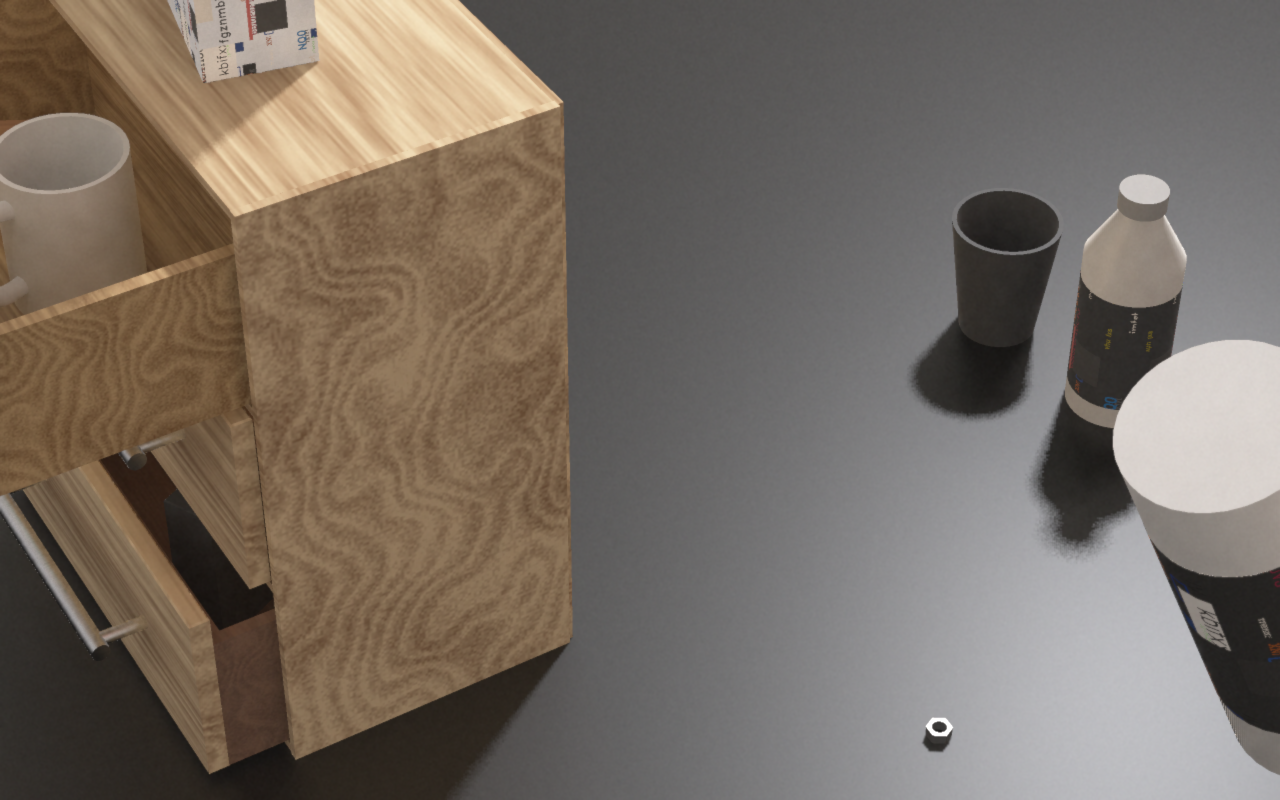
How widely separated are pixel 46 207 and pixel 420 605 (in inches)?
12.09

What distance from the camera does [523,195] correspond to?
139.8cm

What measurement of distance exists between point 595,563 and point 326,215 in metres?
0.399

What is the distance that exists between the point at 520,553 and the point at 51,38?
0.382 m

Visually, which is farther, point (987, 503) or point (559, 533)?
point (987, 503)

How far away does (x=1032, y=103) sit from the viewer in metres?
2.036

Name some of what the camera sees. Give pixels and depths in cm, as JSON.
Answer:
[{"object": "bottle", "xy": [1125, 301], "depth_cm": 169.8}]

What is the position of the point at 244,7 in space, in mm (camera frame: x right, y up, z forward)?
(-193, 192, 1371)

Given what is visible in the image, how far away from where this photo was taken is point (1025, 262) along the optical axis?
176.8 cm

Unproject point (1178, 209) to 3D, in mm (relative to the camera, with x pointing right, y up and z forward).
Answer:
(372, 131, 1938)

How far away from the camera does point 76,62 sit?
1555 millimetres

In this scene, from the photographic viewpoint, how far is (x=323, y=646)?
59.38 inches

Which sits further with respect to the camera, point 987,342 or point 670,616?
point 987,342

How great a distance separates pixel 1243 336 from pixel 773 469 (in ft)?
1.109

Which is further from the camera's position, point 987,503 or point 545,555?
point 987,503

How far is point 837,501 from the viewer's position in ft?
5.612

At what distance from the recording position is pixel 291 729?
1.535 metres

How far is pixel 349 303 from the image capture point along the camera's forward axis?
1377 millimetres
